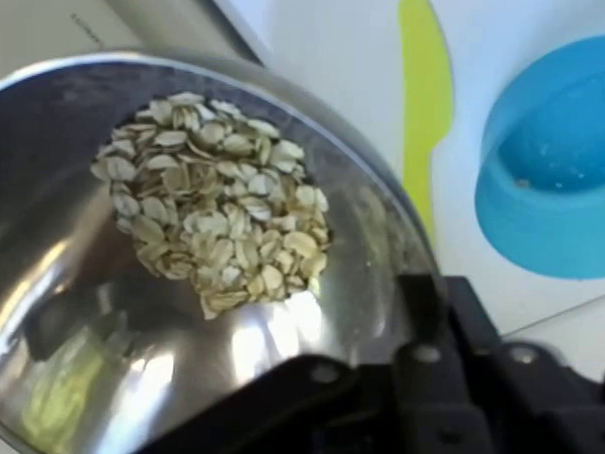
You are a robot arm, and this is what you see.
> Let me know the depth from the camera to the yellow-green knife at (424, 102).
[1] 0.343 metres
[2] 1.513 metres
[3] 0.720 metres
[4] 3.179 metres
1
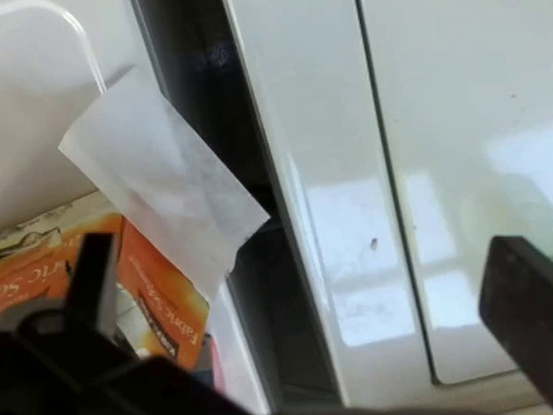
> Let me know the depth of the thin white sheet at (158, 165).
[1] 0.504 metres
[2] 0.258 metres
1
